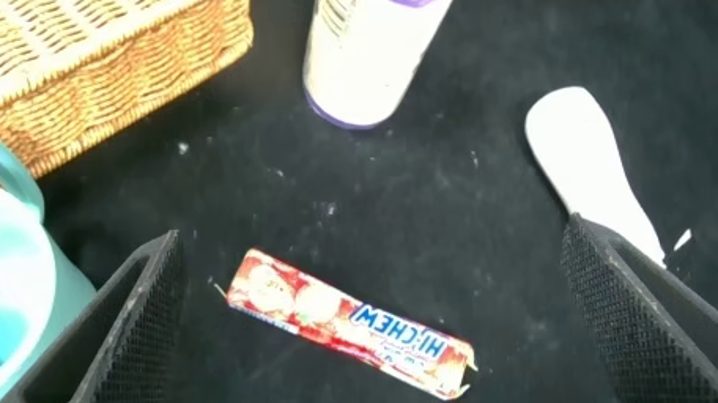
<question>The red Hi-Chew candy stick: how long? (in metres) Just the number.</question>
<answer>0.125</answer>
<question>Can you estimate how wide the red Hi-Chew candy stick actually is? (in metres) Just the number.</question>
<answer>0.026</answer>
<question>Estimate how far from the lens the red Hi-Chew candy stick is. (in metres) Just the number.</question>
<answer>0.252</answer>
